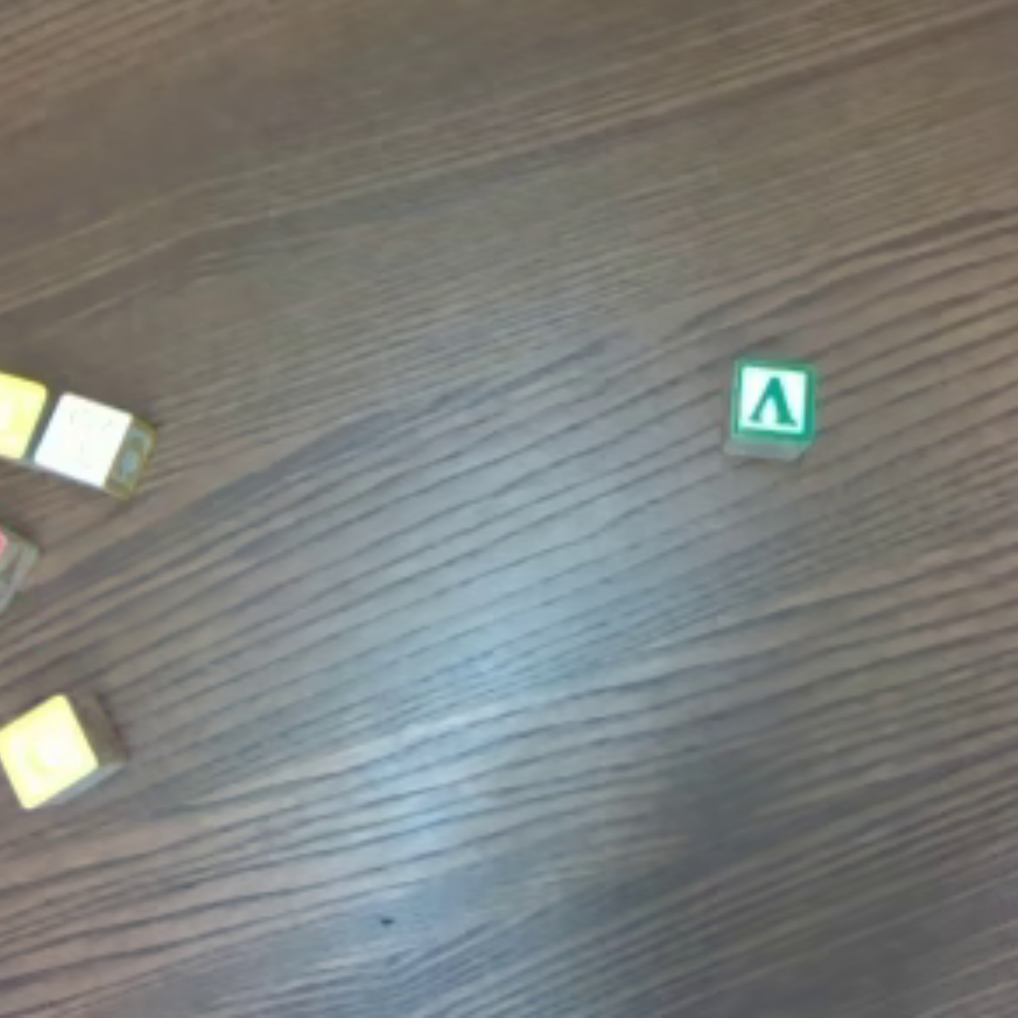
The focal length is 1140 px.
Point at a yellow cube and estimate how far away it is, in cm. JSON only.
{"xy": [61, 757], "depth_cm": 39.9}
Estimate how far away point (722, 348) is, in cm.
45.2
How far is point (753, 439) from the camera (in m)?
0.412
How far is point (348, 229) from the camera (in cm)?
48.0
